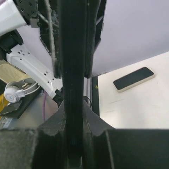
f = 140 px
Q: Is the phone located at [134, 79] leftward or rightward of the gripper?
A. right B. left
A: A
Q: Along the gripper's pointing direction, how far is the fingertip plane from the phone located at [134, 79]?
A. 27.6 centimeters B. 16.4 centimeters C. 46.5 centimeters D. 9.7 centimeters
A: A
